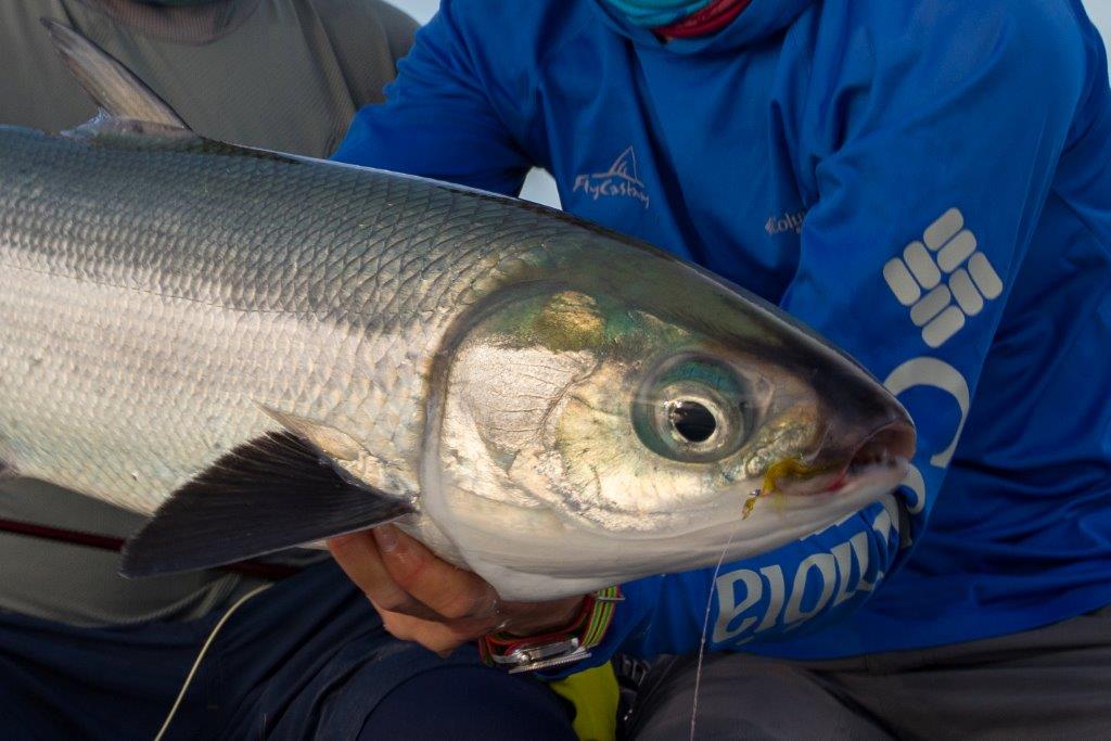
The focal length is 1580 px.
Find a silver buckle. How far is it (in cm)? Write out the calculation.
Position in the image: (543, 655)
Opposite edges: (495, 662), (589, 651)
Apparent size = √((589 − 495)² + (662 − 651)²) = 95 px
Real size ≈ 3.8 cm
Distance = focal length × real size ÷ apparent size = 1580 × 3.8 ÷ 95 = 63.2 cm
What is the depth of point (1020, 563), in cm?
74.1
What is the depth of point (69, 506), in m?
0.817
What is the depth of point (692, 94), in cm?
74.7
